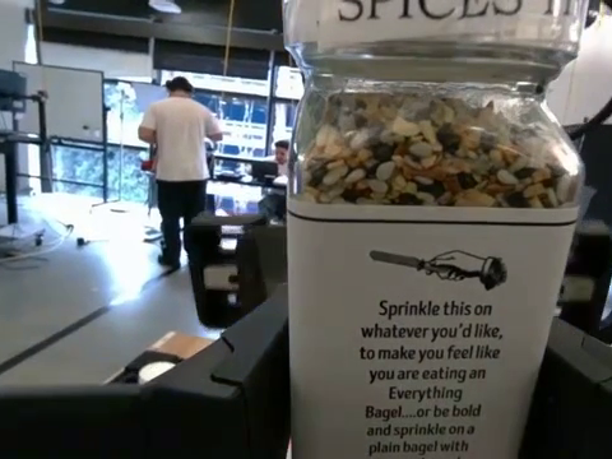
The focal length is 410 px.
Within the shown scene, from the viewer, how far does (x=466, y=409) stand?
2.48 inches

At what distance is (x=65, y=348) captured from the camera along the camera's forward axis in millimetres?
2296

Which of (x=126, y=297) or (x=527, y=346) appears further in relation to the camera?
(x=126, y=297)

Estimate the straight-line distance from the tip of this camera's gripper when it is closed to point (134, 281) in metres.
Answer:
3.45

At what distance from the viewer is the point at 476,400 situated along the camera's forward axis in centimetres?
6.3

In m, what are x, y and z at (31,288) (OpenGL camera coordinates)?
(-1.861, -0.407, -2.995)

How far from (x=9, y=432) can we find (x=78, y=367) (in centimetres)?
245.3

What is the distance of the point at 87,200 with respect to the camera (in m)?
4.26

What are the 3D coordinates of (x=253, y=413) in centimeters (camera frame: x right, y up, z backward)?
(-0.8, -2.9, -6.7)

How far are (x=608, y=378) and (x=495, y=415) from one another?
0.02 meters

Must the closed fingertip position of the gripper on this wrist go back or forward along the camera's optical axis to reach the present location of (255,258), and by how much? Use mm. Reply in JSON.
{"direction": "forward", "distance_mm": 79}

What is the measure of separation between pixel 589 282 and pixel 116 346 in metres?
2.54

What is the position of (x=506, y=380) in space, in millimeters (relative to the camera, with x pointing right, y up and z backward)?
(32, -24, -62)

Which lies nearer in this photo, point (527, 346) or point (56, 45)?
point (527, 346)

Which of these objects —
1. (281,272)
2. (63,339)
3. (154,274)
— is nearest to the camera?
(281,272)

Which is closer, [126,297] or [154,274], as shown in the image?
[126,297]

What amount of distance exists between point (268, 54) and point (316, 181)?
4808mm

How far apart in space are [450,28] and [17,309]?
3222 mm

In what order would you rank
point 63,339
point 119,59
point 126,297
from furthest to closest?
point 119,59 > point 126,297 > point 63,339

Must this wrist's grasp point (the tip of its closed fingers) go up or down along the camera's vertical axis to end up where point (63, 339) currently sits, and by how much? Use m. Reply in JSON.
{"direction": "down", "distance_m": 0.584}

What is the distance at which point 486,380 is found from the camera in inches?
2.41

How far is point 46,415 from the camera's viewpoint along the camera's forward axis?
38 millimetres

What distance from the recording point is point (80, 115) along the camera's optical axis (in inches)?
157.27

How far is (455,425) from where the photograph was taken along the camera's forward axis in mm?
64

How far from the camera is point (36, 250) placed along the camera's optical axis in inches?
144.85

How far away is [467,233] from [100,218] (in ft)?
15.42

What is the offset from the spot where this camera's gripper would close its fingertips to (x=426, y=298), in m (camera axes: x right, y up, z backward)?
(-0.004, 0.010, 0.050)
